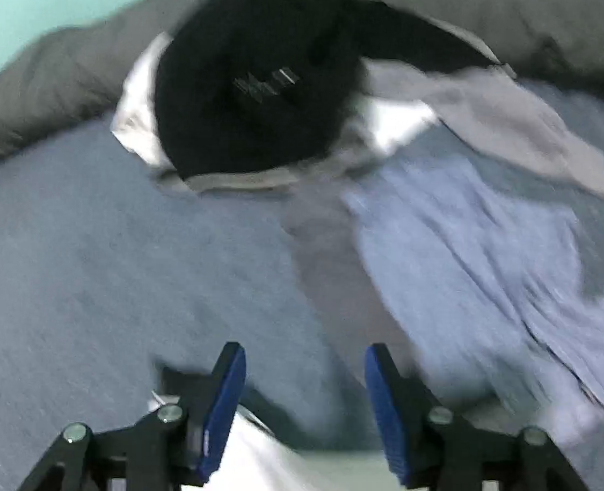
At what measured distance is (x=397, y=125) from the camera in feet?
1.142

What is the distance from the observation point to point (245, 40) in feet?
1.059

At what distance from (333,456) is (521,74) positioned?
0.562m

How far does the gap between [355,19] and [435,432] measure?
0.460 metres

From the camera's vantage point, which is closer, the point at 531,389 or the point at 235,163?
the point at 531,389

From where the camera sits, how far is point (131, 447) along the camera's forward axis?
59mm

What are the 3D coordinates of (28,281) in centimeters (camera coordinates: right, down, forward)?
(-34.9, 3.9, 31.4)

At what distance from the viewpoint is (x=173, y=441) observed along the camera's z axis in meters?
0.068

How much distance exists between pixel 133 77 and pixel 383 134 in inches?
14.55

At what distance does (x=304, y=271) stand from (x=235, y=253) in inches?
2.77

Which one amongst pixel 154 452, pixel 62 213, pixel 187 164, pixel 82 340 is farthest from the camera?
pixel 62 213

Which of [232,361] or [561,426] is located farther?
[561,426]

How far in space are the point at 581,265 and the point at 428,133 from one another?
220mm

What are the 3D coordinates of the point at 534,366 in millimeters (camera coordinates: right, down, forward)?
(134, 67, 146)

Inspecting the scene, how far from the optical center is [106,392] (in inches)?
8.57

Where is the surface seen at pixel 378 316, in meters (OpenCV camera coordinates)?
(0.048, 0.044, 0.200)

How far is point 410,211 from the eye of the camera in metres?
0.251

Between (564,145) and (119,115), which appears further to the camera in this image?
(119,115)

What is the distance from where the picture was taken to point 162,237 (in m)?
0.309

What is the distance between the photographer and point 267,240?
0.283 m

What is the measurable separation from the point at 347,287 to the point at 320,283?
0.065 feet

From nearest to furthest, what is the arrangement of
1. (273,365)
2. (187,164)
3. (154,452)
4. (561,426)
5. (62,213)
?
(154,452)
(561,426)
(273,365)
(187,164)
(62,213)

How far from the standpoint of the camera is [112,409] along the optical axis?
0.208 meters
